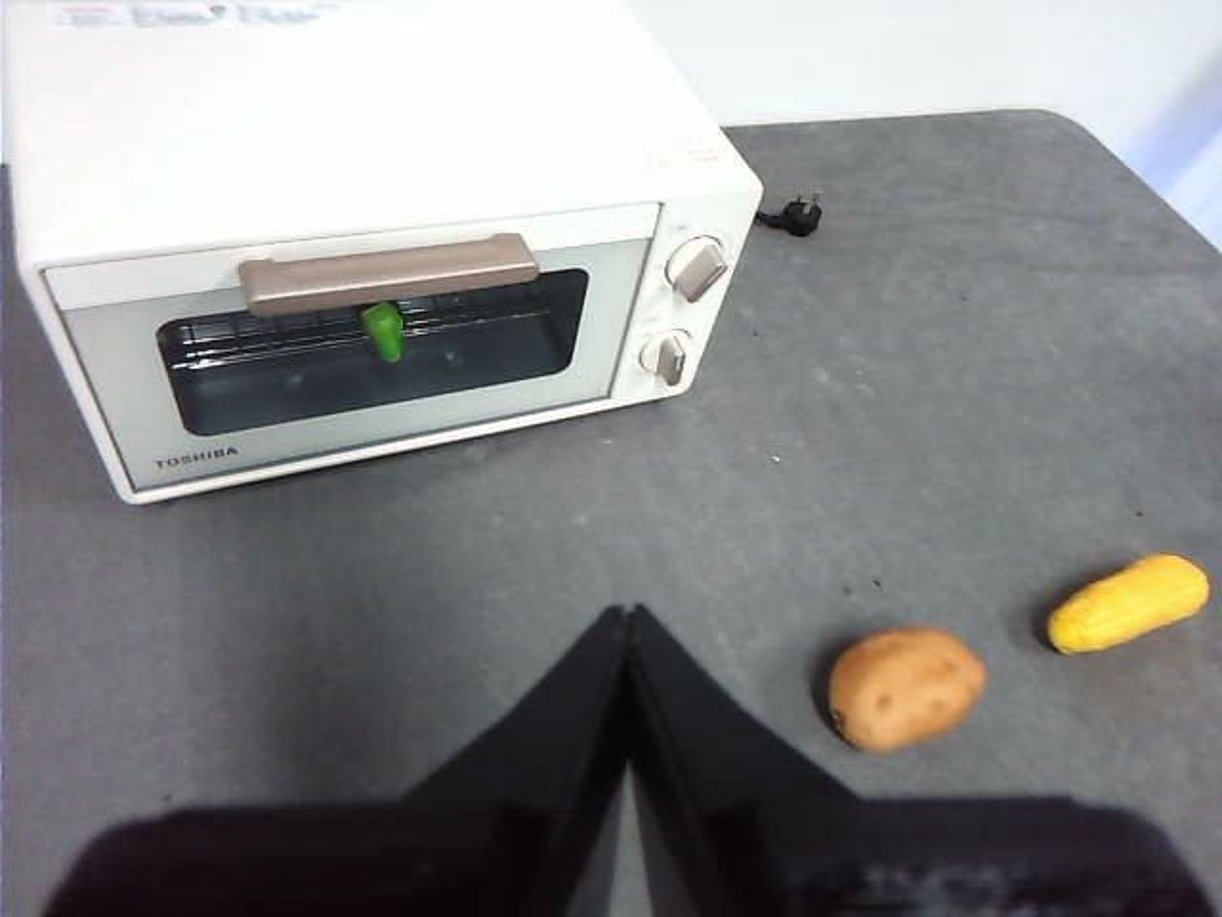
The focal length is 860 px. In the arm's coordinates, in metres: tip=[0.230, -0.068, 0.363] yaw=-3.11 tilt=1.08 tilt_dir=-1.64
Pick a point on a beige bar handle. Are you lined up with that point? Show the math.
Beige bar handle: pixel (386, 277)
Spot straight below the gripper: below the image
Gap right in the image ~ -0.084 m
Gap up in the image ~ 0.267 m
Image right, in the arm's axes = (cos(yaw), sin(yaw)) = (cos(-3.11), sin(-3.11)) = (-1.000, -0.032)
Image up, in the arm's axes = (-sin(yaw), cos(yaw)) = (0.032, -1.000)
Move = gap right * image right + gap up * image up = -0.084 * (-1.000, -0.032) + 0.267 * (0.032, -1.000) = (0.093, -0.264) m
Goal = tip + move = (0.230, -0.068) + (0.093, -0.264) = (0.323, -0.332) m
Length of the move = sqrt(0.093**2 + (-0.264)**2) = 0.280 m
Lined up (within 0.02 m)? 0.280 >= 0.02, so no
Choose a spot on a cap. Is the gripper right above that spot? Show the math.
Cap: pixel (384, 331)
Spot straight below the gripper: below the image
Gap right in the image ~ -0.093 m
Gap up in the image ~ 0.306 m
Image right, in the arm's axes = (cos(yaw), sin(yaw)) = (cos(-3.11), sin(-3.11)) = (-1.000, -0.032)
Image up, in the arm's axes = (-sin(yaw), cos(yaw)) = (0.032, -1.000)
Move = gap right * image right + gap up * image up = -0.093 * (-1.000, -0.032) + 0.306 * (0.032, -1.000) = (0.103, -0.303) m
Goal = tip + move = (0.230, -0.068) + (0.103, -0.303) = (0.333, -0.371) m
Length of the move = sqrt(0.103**2 + (-0.303)**2) = 0.320 m
Lined up (within 0.02 m)? 0.320 >= 0.02, so no
